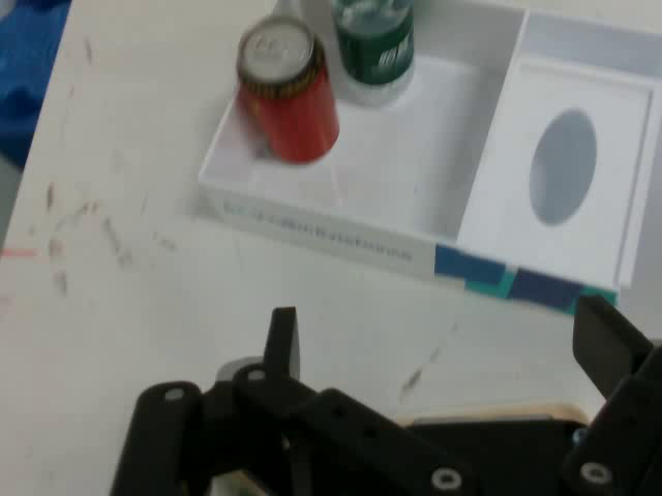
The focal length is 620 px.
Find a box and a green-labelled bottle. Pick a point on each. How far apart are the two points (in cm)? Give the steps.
Box: pixel (342, 233), depth ≈ 45.2 cm
Green-labelled bottle: pixel (371, 47), depth ≈ 44.9 cm
Offset across the image ≈ 13.5 cm
Depth offset = 45.2 - 44.9 = 0.3 cm
Distance = sqrt(offset across the image^2 + depth offset^2) = sqrt(13.5^2 + 0.3^2) = 13.5 cm
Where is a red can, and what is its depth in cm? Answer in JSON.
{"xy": [288, 91], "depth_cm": 42.0}
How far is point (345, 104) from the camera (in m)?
0.525
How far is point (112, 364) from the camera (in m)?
0.486
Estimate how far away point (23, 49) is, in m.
0.944
